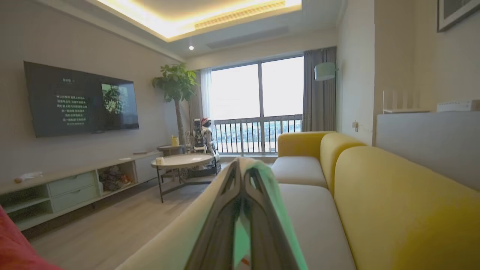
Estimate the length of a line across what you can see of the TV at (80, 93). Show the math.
Physical span ≈ 70.8 cm
Opposite edges: (79, 71), (84, 132)
Span in pixels = √((84 - 79)² + (132 - 71)²) = 61 px
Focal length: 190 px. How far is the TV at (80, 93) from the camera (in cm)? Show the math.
Distance = focal length × physical span / span in pixels = 190 × 70.8 / 61 = 220.5 cm
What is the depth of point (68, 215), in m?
1.955
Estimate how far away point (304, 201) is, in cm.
119.3
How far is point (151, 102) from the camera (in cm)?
308.8
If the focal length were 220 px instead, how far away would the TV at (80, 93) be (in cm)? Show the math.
Distance = focal length × physical span / span in pixels = 220 × 70.8 / 61 = 255.3 cm
